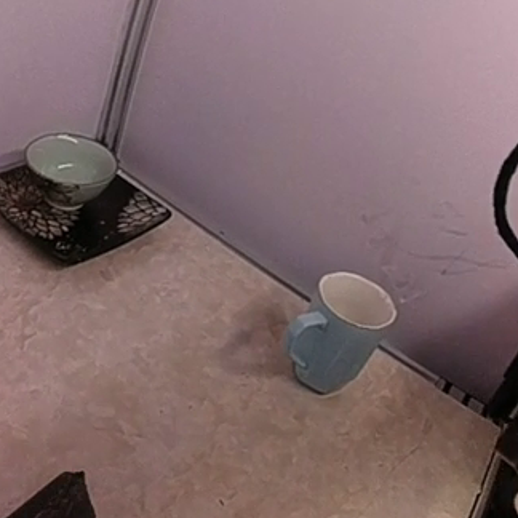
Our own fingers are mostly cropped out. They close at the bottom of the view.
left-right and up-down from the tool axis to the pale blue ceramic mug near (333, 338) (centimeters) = 0.7 to the right, 24.1 down
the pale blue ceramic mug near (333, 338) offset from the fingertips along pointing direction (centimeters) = 36.7
